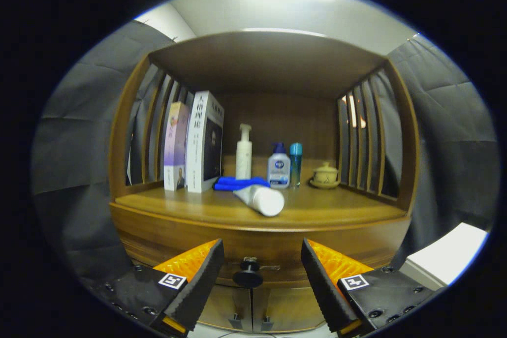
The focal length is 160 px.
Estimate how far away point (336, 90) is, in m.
0.425
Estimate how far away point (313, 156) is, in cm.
53.1
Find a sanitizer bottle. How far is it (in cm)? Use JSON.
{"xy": [278, 167], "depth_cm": 41.9}
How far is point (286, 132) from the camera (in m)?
0.525
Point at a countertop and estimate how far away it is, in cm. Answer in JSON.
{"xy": [322, 204], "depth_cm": 27.9}
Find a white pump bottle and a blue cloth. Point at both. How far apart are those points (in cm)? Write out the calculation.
White pump bottle: at (243, 154), depth ≈ 42.8 cm
Blue cloth: at (238, 183), depth ≈ 37.5 cm
Difference across the image ≈ 8.8 cm
Depth difference = 42.8 − 37.5 = 5.3 cm
Straight-line distance = √(difference across the image² + depth difference²) = √(8.8² + 5.3²) = 10.3 cm
